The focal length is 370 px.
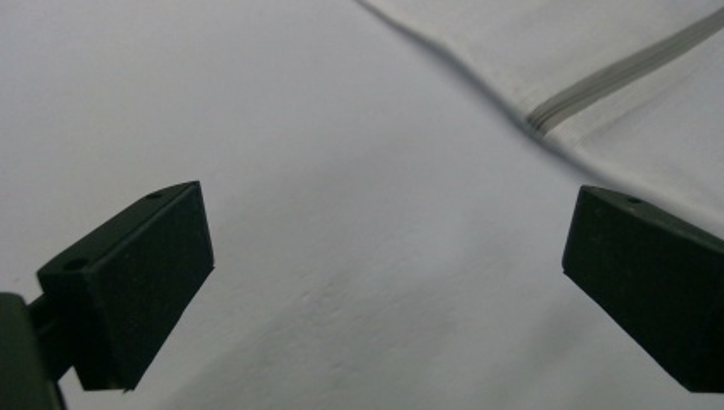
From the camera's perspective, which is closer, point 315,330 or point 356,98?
point 315,330

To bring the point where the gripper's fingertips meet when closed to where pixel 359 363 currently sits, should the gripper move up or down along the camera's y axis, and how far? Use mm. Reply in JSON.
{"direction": "down", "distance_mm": 49}

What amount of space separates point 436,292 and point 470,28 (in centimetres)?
16.3

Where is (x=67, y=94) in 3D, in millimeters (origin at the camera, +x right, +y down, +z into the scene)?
(-165, -62, 206)

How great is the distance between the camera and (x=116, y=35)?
238 mm

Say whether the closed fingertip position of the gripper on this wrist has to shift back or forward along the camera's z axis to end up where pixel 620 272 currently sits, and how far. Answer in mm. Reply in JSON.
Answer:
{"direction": "back", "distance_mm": 35}

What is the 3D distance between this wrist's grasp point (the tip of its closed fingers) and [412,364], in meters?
0.05

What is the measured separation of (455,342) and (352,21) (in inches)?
7.68

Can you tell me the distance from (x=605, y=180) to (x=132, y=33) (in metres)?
0.28

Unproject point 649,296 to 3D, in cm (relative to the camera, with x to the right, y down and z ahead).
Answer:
(5.5, 1.8, 7.1)

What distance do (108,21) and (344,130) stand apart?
0.20 metres

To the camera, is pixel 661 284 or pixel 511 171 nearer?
pixel 661 284

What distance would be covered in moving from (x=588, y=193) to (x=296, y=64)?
171mm

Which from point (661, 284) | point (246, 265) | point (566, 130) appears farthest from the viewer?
point (566, 130)

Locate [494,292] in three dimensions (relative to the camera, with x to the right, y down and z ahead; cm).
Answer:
(4.6, 3.1, 13.0)

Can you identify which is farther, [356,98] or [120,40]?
[120,40]

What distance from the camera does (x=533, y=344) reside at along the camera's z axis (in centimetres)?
12.0

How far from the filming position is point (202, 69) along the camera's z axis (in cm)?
21.2

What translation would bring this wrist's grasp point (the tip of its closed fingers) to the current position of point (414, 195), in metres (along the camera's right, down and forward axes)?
(0.012, -0.006, 0.043)

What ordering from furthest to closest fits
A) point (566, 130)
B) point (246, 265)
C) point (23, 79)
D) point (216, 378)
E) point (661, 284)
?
point (23, 79)
point (566, 130)
point (246, 265)
point (216, 378)
point (661, 284)

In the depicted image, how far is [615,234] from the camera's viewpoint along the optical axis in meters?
0.08

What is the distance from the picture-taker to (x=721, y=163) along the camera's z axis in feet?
0.50

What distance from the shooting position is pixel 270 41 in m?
0.22

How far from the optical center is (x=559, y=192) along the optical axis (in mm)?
151

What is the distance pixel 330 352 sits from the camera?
0.401 feet

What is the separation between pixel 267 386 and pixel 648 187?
16.3 cm

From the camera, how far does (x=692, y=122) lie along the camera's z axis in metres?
0.17
